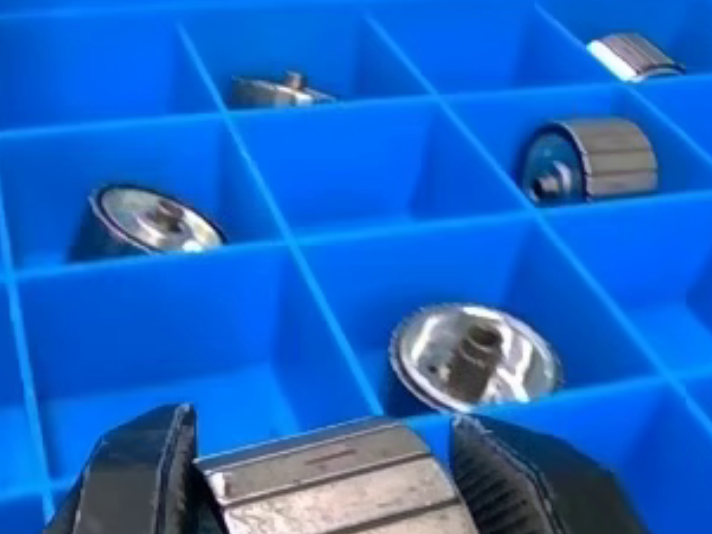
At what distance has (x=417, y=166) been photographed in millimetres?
238

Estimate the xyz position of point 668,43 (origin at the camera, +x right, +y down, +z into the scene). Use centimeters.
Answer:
(9.3, -6.7, 30.4)

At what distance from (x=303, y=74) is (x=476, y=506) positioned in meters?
0.186

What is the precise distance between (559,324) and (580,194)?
46 mm

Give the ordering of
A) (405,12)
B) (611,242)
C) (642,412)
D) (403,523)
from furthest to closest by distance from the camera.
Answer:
(405,12) → (611,242) → (642,412) → (403,523)

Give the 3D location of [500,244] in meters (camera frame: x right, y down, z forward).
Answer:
(0.030, -0.004, 0.204)

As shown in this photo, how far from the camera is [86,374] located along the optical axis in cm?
17.8

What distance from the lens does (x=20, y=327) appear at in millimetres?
153

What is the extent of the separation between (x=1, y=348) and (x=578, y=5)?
0.644ft

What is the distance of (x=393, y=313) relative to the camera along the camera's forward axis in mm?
201

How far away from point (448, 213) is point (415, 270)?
0.121 feet

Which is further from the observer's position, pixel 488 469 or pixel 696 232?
pixel 696 232

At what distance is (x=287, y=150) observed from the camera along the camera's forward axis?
0.721 ft

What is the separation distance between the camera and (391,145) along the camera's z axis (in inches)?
9.11

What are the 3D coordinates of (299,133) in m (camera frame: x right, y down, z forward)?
(-0.013, -0.030, 0.219)

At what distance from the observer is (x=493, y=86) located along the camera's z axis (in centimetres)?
28.5

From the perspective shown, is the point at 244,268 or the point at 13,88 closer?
the point at 244,268

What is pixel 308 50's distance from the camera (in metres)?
0.258

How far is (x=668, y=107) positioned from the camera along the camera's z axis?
25.7 centimetres

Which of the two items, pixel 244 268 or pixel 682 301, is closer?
pixel 244 268

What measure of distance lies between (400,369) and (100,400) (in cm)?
6.0

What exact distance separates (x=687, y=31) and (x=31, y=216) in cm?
20.5

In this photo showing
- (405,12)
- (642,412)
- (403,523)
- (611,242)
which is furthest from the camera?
(405,12)
